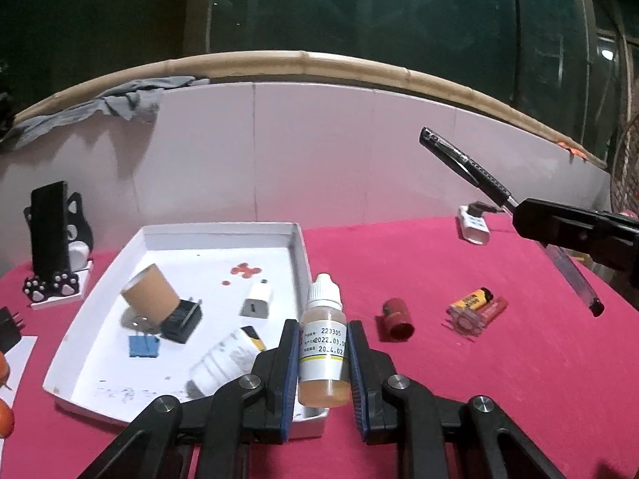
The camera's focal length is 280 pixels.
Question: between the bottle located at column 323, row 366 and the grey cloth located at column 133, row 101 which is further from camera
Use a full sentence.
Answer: Comparing how far the bottle located at column 323, row 366 and the grey cloth located at column 133, row 101 are from the camera, the farther is the grey cloth.

